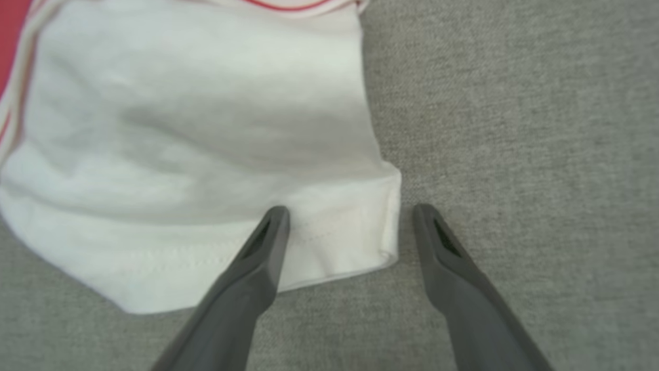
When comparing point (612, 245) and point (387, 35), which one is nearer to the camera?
point (612, 245)

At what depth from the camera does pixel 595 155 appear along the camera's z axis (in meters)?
0.083

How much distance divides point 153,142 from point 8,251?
100 millimetres

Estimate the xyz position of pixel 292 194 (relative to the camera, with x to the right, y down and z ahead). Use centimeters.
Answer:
(-1.2, 0.3, 10.1)

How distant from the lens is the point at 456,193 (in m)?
0.090

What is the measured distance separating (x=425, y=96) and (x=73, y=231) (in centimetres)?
11.6

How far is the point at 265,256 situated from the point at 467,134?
65mm

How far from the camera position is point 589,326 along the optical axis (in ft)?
0.259

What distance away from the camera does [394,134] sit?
0.096m

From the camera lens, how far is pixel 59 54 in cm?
7.7

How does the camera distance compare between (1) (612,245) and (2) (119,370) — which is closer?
(1) (612,245)

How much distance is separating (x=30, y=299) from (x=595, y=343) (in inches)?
7.44

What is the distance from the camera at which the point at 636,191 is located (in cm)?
7.9

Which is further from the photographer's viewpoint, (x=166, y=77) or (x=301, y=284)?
(x=301, y=284)

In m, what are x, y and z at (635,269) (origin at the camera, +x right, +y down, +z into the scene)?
(0.078, 0.021, 0.077)

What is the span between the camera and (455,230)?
0.089 meters

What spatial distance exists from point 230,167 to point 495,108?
0.077m

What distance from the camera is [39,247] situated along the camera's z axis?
102 millimetres

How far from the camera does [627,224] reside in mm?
79

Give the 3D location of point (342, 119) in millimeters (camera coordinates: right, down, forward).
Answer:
(3, -17, 83)

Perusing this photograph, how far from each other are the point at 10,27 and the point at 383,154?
6.61 inches
